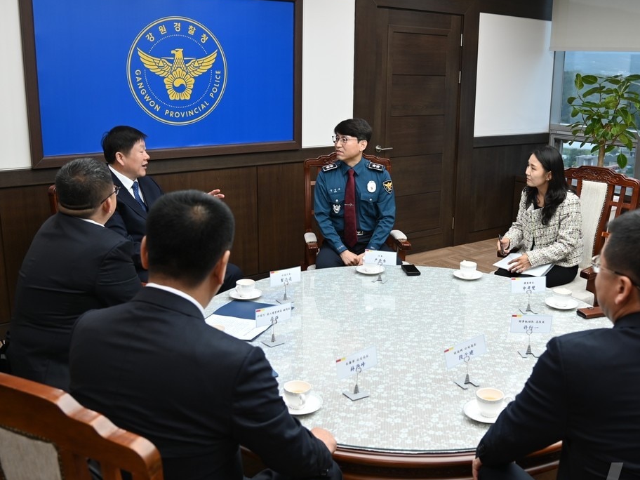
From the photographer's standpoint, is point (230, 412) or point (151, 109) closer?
point (230, 412)

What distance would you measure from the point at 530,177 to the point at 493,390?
2.02m

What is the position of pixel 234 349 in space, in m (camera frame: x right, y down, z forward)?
(-0.17, 0.22, 1.37)

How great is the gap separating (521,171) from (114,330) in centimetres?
571

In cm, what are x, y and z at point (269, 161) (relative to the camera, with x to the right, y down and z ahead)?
(-36, -56, 486)

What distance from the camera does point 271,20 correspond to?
184 inches

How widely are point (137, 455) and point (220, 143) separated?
12.3ft

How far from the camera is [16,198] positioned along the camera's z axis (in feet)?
13.0

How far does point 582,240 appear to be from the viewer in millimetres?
3739

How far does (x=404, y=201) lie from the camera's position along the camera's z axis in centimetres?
576

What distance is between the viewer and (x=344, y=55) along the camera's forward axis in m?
5.09

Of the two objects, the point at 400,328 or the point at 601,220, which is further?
the point at 601,220

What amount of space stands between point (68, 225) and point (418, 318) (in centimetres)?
129

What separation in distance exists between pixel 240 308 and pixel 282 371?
0.59 m

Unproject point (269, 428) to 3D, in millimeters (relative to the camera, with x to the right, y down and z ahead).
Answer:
(-104, 392, 1415)

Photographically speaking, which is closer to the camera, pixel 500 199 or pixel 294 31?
pixel 294 31

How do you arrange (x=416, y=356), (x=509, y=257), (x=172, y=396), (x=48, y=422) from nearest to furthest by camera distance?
(x=48, y=422) < (x=172, y=396) < (x=416, y=356) < (x=509, y=257)

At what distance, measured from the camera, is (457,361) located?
202 cm

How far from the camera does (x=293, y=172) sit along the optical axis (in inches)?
197

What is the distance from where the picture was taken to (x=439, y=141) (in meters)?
5.85

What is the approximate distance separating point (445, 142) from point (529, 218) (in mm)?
2278

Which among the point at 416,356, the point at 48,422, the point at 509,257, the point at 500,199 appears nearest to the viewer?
the point at 48,422

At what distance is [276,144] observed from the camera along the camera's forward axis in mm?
4862
